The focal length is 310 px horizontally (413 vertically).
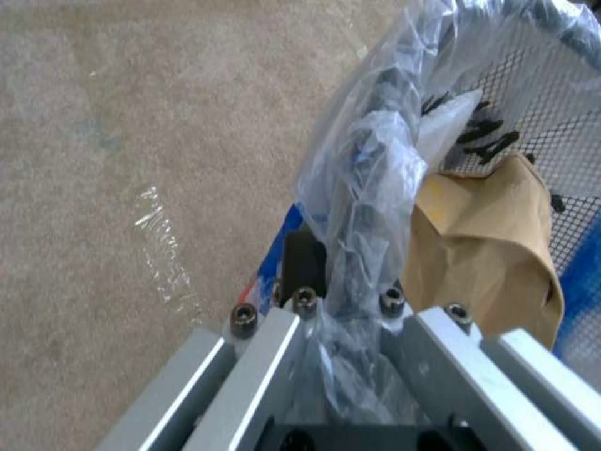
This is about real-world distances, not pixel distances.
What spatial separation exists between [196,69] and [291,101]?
0.604ft

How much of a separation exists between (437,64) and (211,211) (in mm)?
394

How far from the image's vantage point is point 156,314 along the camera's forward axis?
0.390 metres

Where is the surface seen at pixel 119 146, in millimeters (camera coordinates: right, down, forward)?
(-273, -88, 464)

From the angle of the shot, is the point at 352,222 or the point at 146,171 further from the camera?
the point at 146,171

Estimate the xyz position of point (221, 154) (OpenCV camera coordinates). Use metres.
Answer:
(-0.131, -0.087, 0.516)

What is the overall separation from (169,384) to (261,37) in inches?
26.85

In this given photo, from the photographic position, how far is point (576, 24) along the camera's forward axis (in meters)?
0.130

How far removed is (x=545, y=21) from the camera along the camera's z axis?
0.130 m

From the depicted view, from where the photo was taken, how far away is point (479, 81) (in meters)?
0.149

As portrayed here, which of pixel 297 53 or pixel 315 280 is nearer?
pixel 315 280

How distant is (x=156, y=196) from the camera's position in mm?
451

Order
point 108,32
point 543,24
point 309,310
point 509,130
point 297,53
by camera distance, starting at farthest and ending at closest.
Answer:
1. point 297,53
2. point 108,32
3. point 509,130
4. point 543,24
5. point 309,310

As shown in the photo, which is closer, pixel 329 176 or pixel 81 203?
pixel 329 176

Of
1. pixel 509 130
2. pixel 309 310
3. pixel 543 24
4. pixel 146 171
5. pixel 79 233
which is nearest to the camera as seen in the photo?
pixel 309 310

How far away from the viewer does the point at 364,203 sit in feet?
0.314

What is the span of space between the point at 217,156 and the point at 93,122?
7.33 inches

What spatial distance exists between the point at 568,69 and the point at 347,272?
134 mm

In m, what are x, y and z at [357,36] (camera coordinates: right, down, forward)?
(0.145, -0.356, 0.780)

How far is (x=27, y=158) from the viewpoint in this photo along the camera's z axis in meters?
0.414

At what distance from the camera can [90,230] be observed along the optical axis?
404mm

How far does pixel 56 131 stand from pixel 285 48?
1.434 feet

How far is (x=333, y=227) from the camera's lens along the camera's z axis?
10.4cm
